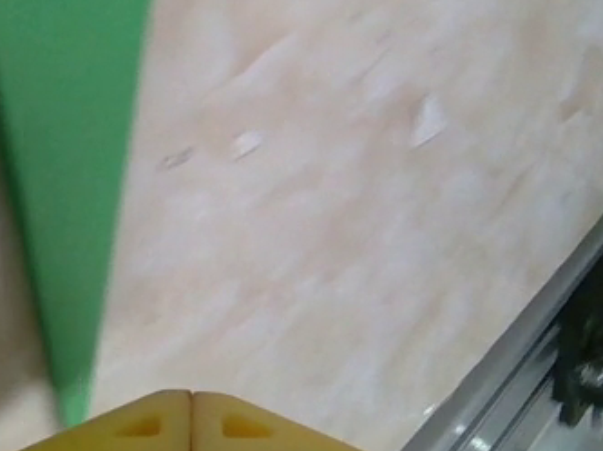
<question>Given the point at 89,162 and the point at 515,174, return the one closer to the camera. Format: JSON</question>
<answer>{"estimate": "point at 89,162"}</answer>
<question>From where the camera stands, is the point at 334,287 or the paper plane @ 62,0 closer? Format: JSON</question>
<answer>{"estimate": "paper plane @ 62,0"}</answer>
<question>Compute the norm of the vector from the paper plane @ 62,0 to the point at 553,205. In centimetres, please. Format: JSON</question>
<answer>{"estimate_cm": 21.6}</answer>
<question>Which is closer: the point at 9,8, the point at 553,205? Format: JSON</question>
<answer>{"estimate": "point at 9,8"}</answer>
